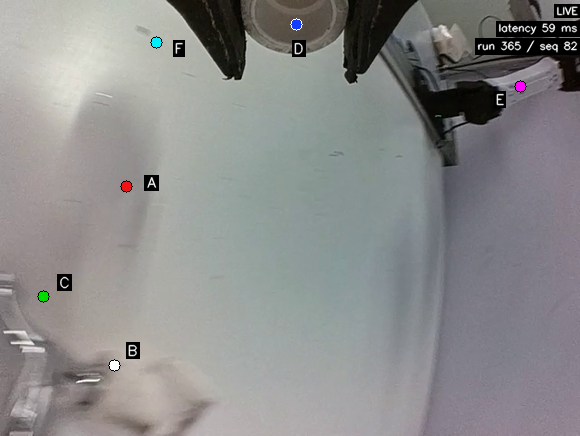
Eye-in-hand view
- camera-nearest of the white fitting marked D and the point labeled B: the white fitting marked D
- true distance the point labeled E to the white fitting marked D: 65.9cm
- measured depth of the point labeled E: 49.0cm
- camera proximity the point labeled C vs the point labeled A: the point labeled C
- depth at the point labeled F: 15.8cm
